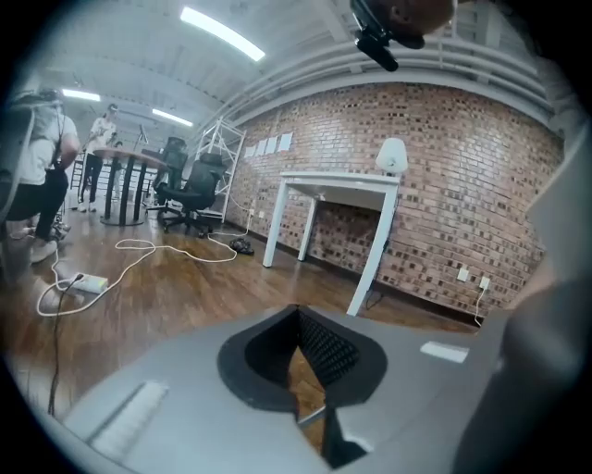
camera range to the spot at (276, 150):
1.93m
camera range to the spot at (406, 307):
0.87m
camera range to the spot at (376, 235):
0.64m
camera range to the spot at (313, 243):
1.52m
camera range to the spot at (303, 234):
1.60m
camera range to the spot at (360, 243):
1.24m
the spot at (351, 225) z distance from camera:
1.29m
